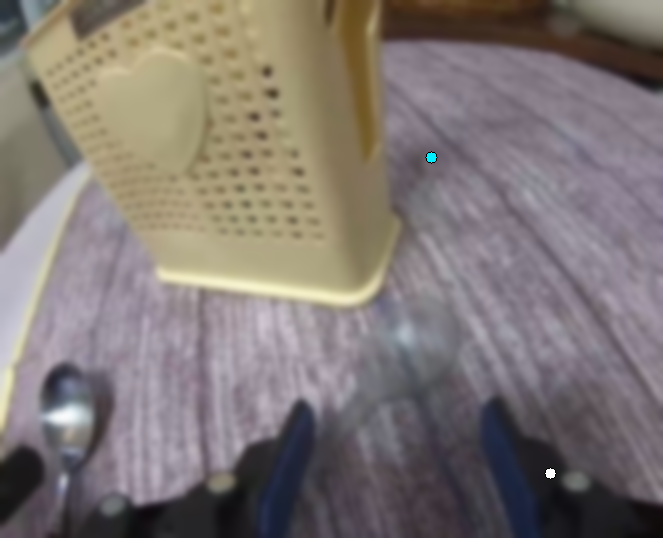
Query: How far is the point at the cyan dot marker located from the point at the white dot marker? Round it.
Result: approximately 20 cm
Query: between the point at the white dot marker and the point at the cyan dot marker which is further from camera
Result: the point at the cyan dot marker
